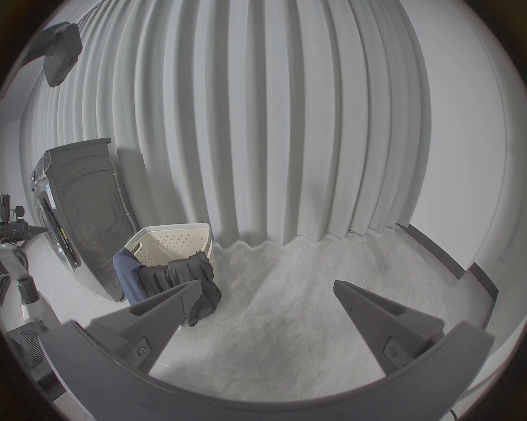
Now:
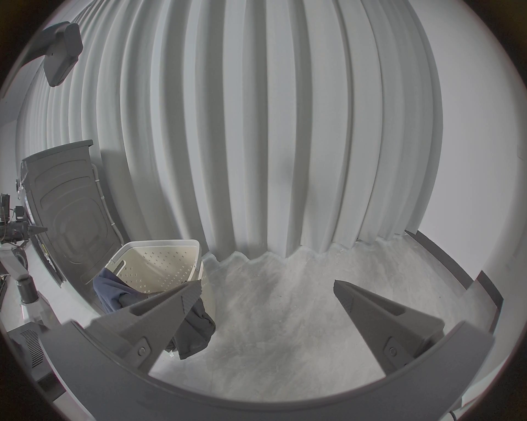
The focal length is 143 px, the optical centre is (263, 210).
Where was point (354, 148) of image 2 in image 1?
[343, 147]
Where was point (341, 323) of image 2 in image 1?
[332, 300]
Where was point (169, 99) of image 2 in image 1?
[182, 104]
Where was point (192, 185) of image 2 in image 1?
[201, 180]
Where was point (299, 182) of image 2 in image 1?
[293, 177]
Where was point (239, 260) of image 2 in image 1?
[241, 247]
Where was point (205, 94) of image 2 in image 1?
[214, 101]
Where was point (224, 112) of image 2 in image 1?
[230, 117]
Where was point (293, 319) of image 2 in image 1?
[289, 296]
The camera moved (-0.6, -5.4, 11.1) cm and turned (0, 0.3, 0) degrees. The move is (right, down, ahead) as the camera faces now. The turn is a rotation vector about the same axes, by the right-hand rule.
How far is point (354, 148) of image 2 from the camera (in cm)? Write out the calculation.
Same point in image 1: (343, 147)
Lens distortion: too large to triangulate
Depth by eye ~ 65.3 cm
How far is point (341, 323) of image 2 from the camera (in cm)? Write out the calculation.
Same point in image 1: (332, 300)
Lens distortion: too large to triangulate
Depth by eye ~ 47.9 cm
